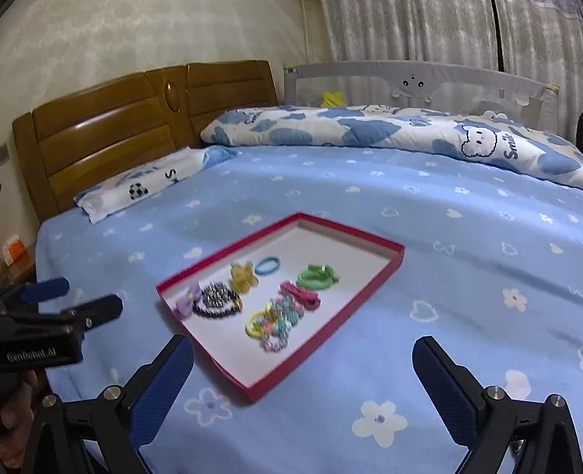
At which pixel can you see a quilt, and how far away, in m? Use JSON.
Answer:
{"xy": [381, 132], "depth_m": 0.971}

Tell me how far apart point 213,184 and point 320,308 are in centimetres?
65.0

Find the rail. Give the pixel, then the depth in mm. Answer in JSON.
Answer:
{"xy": [424, 81], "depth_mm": 1246}

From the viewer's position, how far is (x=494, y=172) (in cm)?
68.6

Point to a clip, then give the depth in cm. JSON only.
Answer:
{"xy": [243, 278], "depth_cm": 33.2}

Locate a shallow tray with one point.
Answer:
(386, 263)

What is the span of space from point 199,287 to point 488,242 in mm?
473

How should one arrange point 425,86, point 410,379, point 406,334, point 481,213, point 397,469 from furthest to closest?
point 425,86, point 481,213, point 406,334, point 410,379, point 397,469

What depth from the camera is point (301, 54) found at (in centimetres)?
206.5

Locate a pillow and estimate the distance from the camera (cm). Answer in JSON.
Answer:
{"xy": [142, 186], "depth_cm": 85.4}

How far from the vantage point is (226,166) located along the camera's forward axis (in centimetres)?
100.2

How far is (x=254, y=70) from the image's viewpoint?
163.1cm

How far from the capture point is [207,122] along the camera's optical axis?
1425 mm

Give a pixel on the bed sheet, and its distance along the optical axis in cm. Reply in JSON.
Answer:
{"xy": [488, 310], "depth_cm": 24.9}

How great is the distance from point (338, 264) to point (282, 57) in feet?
7.28

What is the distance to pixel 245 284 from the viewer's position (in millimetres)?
335

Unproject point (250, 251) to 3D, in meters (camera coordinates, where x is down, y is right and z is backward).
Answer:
(0.023, -0.066, -0.424)

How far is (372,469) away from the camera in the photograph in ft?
0.42

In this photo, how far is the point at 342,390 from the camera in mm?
197

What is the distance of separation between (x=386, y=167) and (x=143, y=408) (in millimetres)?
825

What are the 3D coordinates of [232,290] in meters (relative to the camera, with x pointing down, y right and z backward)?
(0.071, -0.079, -0.342)

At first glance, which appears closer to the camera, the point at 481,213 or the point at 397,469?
the point at 397,469

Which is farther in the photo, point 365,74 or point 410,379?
point 365,74
